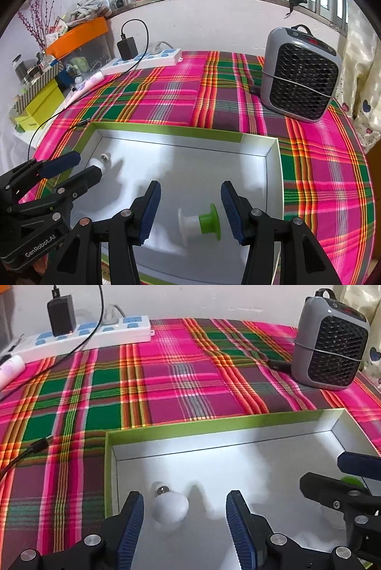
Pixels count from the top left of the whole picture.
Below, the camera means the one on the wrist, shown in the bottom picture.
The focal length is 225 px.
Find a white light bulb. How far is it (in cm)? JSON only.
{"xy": [169, 507], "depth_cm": 13.7}
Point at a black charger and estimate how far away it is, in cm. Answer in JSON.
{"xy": [90, 334], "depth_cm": 30.9}
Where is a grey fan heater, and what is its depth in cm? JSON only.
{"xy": [328, 352], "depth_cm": 23.1}
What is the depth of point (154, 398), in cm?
24.0
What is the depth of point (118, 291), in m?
0.421
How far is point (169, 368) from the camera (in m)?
0.282
